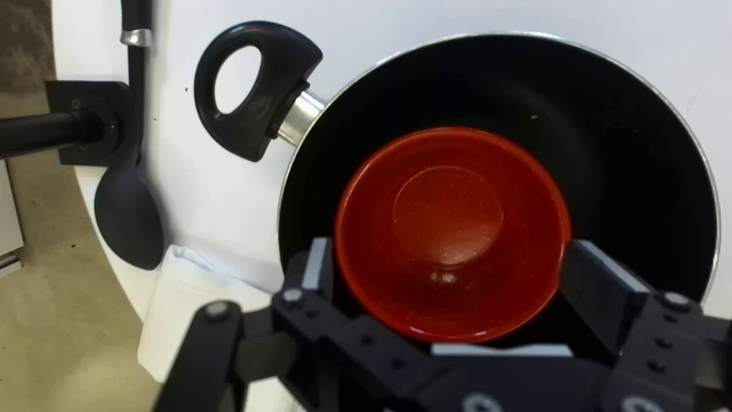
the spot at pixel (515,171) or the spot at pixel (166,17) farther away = spot at pixel (166,17)
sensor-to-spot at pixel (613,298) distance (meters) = 0.13
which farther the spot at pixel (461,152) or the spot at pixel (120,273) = spot at pixel (120,273)
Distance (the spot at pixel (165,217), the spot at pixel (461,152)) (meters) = 0.28
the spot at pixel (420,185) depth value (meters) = 0.33
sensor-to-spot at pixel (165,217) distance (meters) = 0.39
